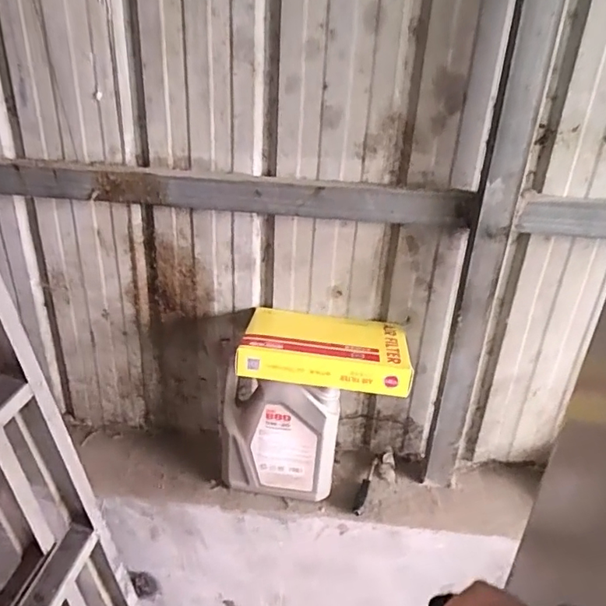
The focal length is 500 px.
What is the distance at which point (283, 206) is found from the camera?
846mm

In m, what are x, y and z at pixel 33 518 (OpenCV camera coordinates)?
(-0.425, 0.340, 0.796)

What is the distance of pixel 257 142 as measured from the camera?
843mm

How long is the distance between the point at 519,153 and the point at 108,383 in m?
0.910

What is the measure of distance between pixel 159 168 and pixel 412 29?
45.9 centimetres

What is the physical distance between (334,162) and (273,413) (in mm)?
454

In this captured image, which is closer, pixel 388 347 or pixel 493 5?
pixel 493 5

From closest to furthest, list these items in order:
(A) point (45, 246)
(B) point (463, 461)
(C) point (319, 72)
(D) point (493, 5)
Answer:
1. (D) point (493, 5)
2. (C) point (319, 72)
3. (A) point (45, 246)
4. (B) point (463, 461)

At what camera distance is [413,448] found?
1.082 meters

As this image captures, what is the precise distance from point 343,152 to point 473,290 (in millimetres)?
316

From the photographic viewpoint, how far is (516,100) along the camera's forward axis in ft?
2.242

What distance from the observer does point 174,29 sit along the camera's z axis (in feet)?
2.642

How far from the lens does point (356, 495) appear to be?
0.992 m

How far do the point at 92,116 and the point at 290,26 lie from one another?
368mm

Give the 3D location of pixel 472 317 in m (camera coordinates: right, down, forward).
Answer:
(0.289, 0.025, 0.861)

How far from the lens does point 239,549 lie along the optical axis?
100.9 centimetres

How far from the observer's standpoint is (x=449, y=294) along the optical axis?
94.2 cm

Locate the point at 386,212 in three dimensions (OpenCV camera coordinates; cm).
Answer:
(13.9, -15.1, 84.0)

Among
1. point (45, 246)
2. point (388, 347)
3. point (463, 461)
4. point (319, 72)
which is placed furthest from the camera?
point (463, 461)

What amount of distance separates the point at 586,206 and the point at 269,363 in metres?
0.561

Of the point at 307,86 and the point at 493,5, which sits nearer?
the point at 493,5

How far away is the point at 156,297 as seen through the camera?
0.998 m

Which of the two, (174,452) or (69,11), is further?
(174,452)
